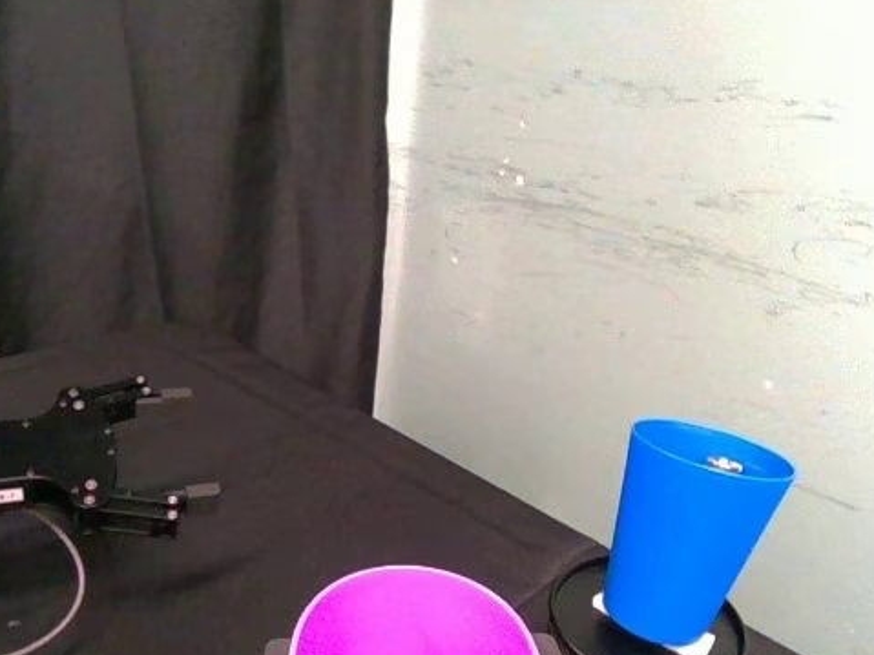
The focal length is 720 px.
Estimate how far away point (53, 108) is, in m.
0.71
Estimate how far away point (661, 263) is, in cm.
72.7
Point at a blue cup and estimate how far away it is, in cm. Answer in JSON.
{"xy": [705, 489], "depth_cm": 26.5}
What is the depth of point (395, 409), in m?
1.11
